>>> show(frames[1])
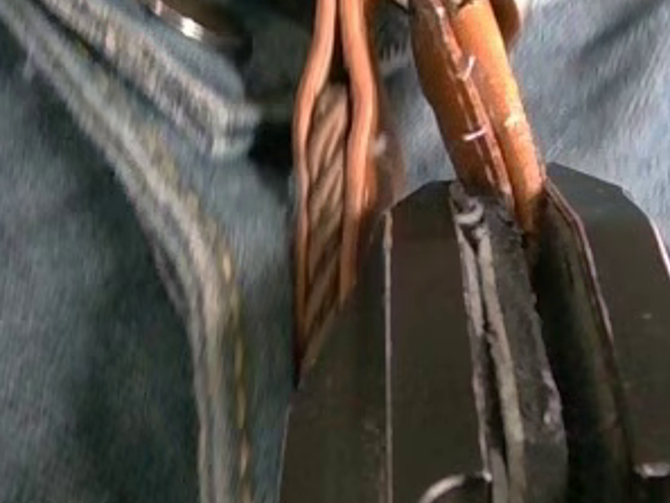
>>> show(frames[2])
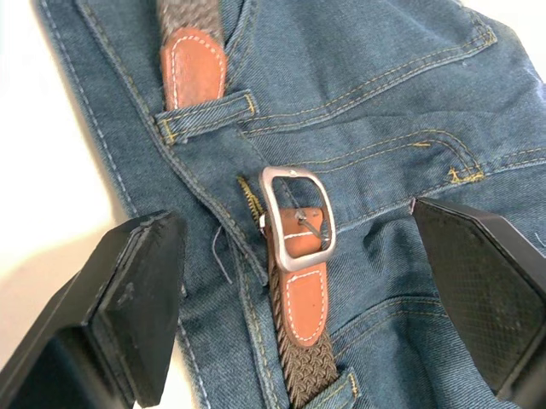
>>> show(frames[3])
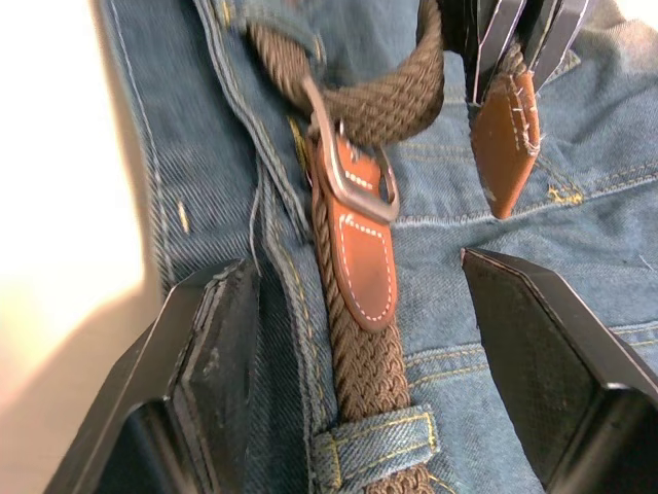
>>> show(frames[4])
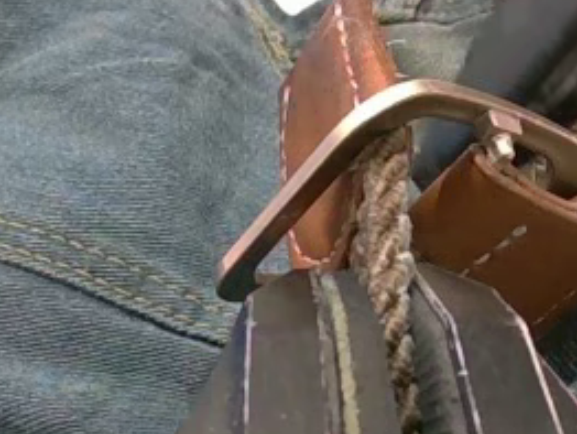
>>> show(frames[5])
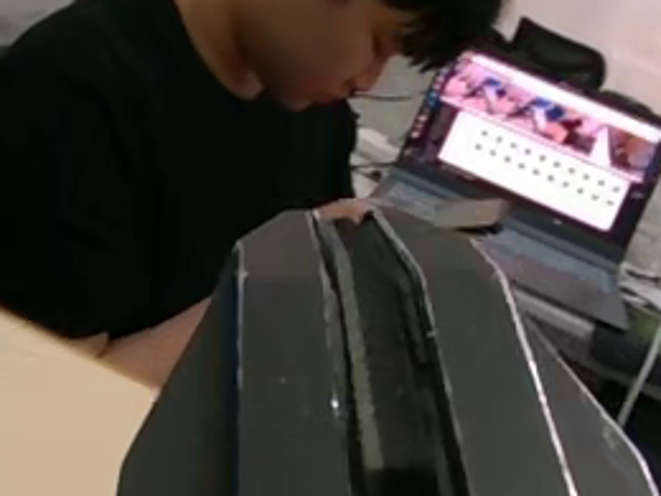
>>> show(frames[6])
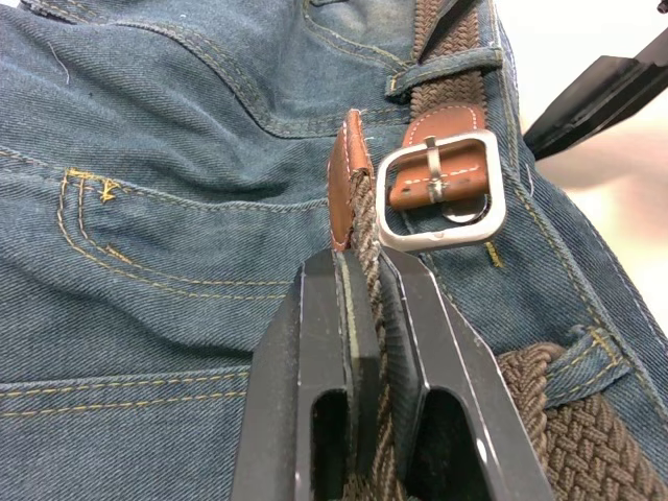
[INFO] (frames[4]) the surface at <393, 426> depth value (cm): 6.3
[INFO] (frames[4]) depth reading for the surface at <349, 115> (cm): 9.4
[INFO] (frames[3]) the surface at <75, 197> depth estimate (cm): 10.3
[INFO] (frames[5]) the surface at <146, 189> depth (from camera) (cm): 86.3
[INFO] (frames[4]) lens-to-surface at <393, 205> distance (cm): 8.8
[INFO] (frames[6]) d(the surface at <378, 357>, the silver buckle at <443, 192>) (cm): 7.5
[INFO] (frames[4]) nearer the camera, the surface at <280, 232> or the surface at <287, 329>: surface at <287, 329>
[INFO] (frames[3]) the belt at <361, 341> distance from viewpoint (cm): 10.1
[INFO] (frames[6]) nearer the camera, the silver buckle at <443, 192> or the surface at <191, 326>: surface at <191, 326>
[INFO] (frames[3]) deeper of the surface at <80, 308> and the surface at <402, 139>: surface at <402, 139>
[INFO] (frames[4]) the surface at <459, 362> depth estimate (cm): 6.7
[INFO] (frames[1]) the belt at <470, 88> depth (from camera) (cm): 8.5
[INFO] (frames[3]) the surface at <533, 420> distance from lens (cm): 7.2
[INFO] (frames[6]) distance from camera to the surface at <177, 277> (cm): 10.9
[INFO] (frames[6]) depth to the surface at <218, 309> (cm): 10.6
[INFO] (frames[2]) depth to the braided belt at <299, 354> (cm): 10.4
